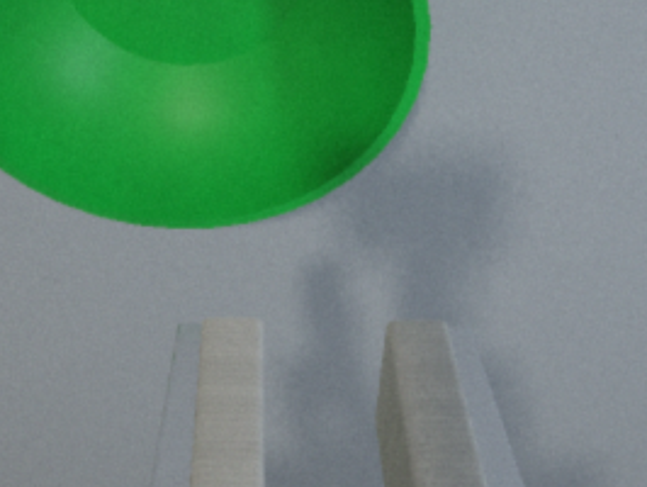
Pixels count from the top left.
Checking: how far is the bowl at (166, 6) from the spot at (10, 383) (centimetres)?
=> 18
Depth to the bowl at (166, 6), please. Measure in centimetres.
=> 22
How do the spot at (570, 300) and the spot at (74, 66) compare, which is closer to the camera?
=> spot at (74, 66)
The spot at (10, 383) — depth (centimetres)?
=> 34
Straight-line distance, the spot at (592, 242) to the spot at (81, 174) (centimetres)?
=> 16
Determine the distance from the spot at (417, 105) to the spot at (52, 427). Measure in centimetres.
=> 20
